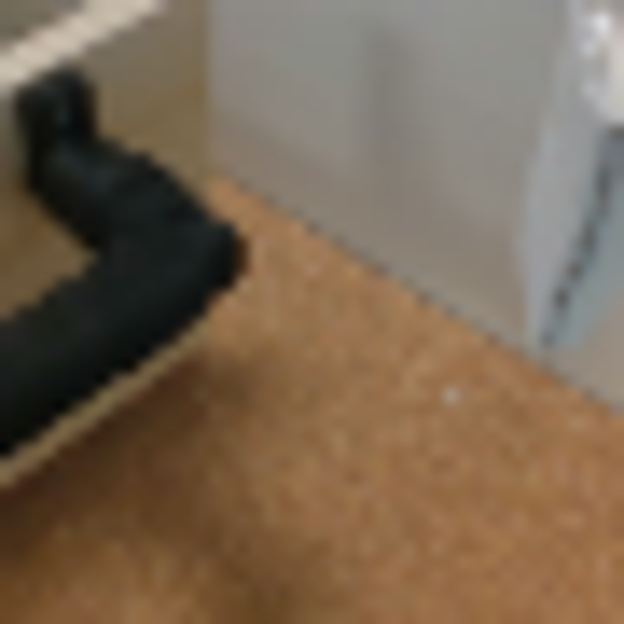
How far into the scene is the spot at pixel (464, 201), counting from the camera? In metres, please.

0.50 m.

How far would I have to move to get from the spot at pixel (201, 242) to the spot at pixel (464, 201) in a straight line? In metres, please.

0.17 m.

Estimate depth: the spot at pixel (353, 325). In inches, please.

21 in.

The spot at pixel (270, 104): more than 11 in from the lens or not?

Yes.

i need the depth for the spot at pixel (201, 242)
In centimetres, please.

35 cm.

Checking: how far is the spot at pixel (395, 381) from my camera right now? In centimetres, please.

51 cm.

